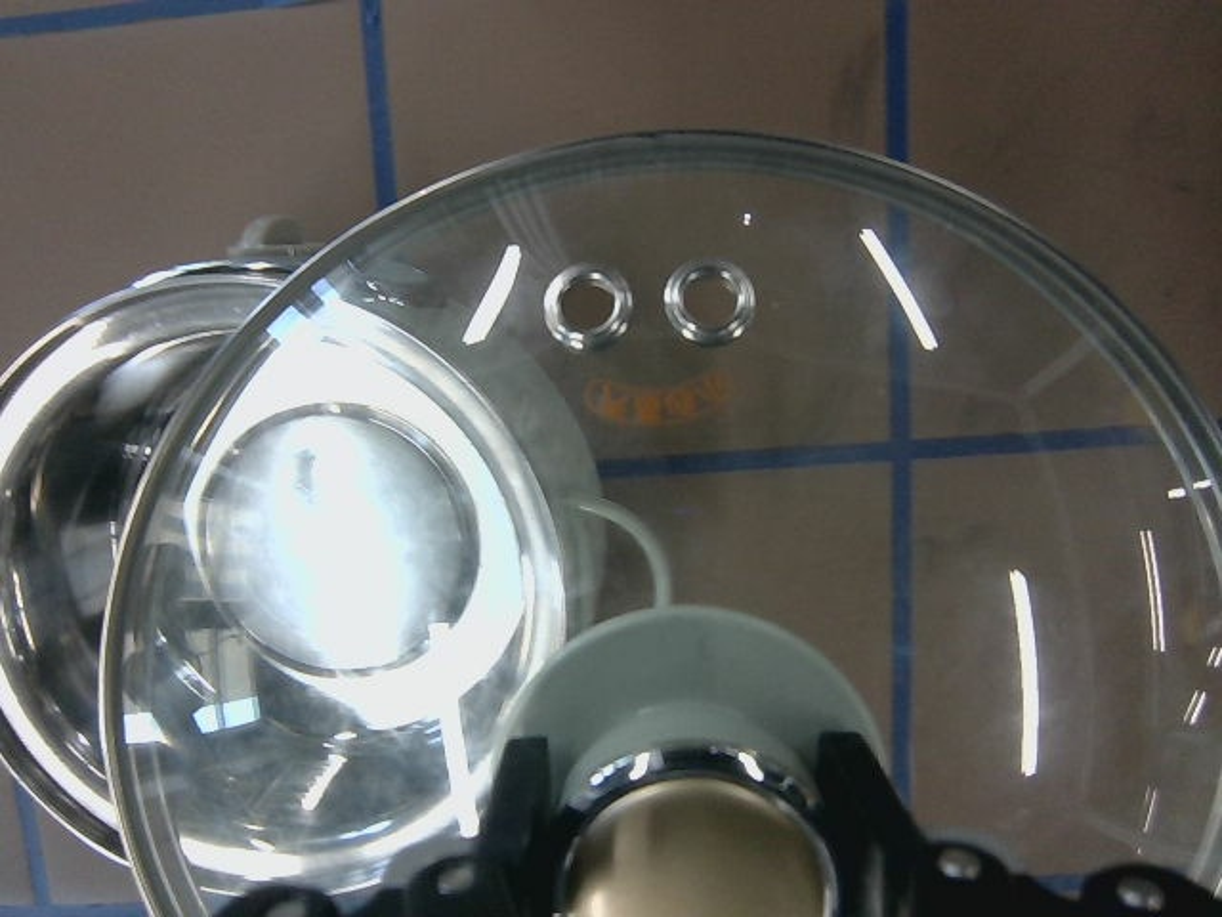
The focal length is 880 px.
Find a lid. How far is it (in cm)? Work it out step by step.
Position in the image: (90, 392)
Opposite edges: (17, 774), (157, 275)
Size in pixels = √((157 - 17)² + (774 - 275)²) = 518 px
Real size ≈ 19.5 cm
Distance from the camera = focal length · real size / size in pixels = 880 · 19.5 / 518 = 33.1 cm
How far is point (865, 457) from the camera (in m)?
0.428
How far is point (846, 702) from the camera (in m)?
0.156
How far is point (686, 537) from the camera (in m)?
0.421
